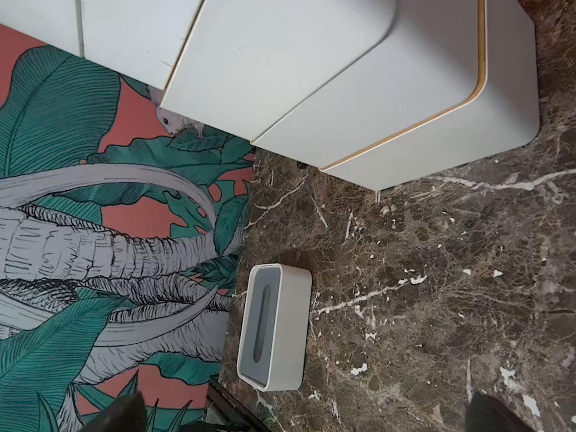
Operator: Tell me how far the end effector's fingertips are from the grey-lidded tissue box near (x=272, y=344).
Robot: It measures 16.2 inches.
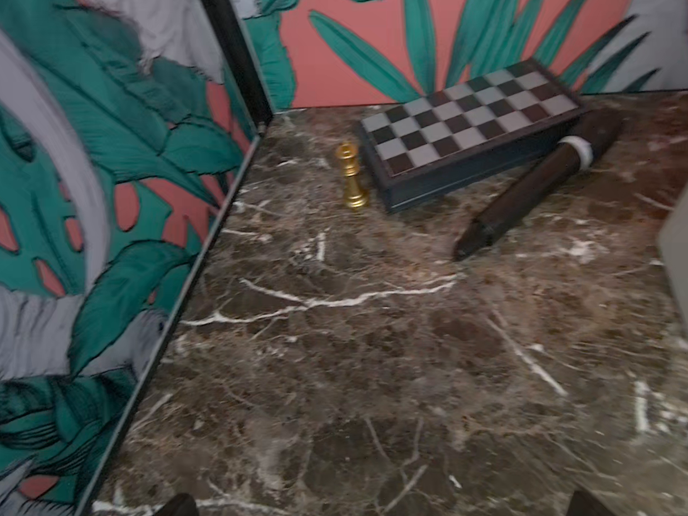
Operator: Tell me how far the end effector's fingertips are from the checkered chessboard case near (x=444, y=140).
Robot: It measures 15.6 inches.
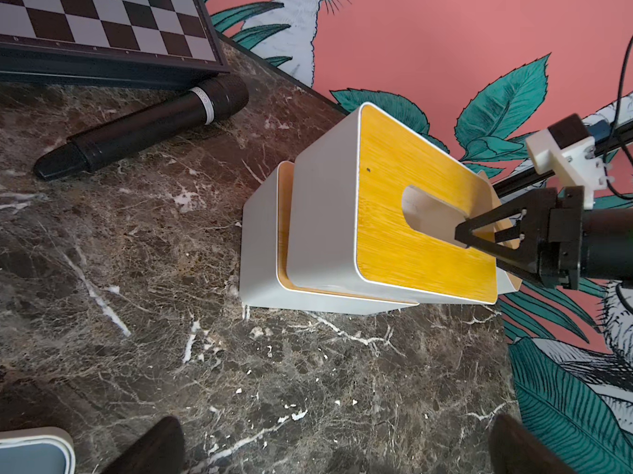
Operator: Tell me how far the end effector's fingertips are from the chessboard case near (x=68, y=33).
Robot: It measures 15.3 inches.
